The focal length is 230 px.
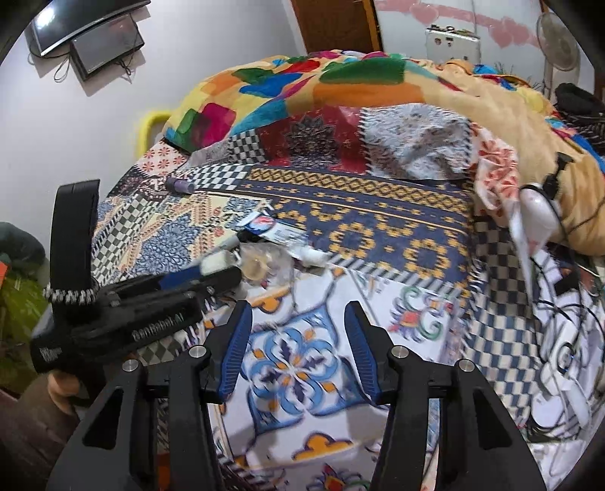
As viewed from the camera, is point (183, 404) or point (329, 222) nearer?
point (183, 404)

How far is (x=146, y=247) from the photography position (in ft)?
1.008

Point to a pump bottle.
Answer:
[536,208]

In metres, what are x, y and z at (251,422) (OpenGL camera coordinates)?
(-0.034, -0.132, -0.141)

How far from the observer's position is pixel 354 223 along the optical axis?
0.224 metres

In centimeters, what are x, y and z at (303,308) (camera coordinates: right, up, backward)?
(0.6, -4.8, -18.8)

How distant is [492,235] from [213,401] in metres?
0.296

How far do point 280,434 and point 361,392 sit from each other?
0.067 metres

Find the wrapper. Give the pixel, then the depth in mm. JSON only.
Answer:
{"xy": [268, 264], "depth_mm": 218}

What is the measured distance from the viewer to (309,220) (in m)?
0.242

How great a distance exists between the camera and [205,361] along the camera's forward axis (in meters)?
0.073

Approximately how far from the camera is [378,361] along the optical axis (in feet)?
0.239

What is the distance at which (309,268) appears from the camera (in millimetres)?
208

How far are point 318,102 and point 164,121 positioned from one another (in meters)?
1.234

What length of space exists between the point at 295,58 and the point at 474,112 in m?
0.775

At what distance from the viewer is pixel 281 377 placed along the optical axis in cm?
15.8

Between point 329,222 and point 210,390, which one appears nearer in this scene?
point 210,390

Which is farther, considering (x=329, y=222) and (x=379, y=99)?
(x=379, y=99)

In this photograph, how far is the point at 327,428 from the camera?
127 millimetres
